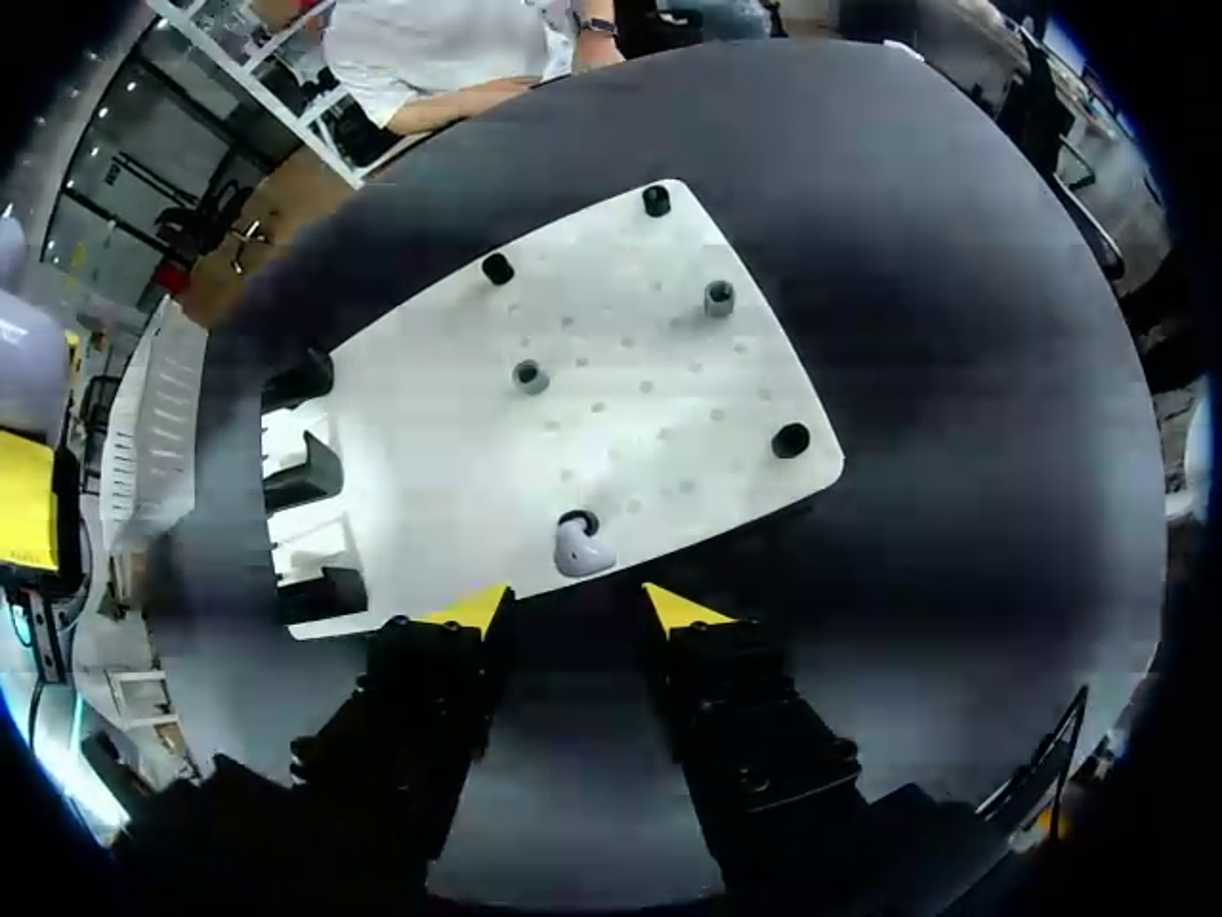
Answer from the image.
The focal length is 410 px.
the earbud breadth: 1.4 cm
camera depth of the earbud: 11.6 cm
range to the white board: 15.0 cm
